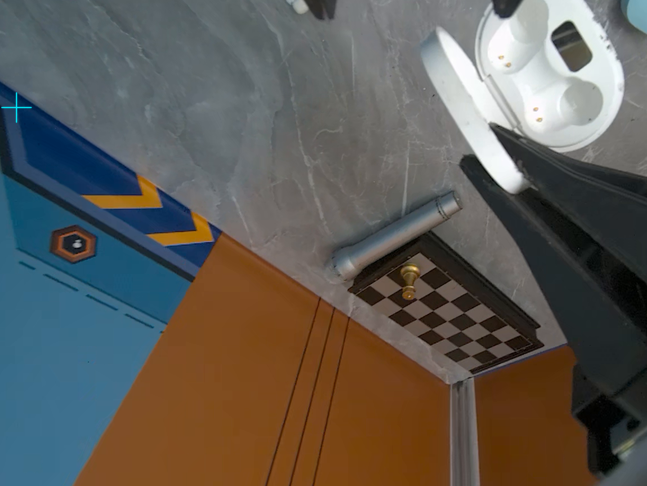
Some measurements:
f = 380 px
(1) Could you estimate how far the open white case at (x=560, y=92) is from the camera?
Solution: The open white case at (x=560, y=92) sits about 115 mm away.
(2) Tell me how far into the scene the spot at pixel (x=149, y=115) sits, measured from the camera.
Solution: 519 mm.
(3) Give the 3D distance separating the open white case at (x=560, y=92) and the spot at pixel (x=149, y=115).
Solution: approx 505 mm
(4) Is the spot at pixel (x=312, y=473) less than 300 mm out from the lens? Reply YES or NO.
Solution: NO
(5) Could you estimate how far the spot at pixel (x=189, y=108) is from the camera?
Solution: 496 mm.
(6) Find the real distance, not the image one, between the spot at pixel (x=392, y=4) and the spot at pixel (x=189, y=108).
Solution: That's roughly 272 mm.
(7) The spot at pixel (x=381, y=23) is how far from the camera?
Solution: 363 mm from the camera.
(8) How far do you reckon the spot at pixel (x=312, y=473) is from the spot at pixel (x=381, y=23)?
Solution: Approximately 572 mm.
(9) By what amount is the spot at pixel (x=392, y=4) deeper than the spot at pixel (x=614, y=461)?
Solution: The spot at pixel (x=392, y=4) is farther by 245 mm.
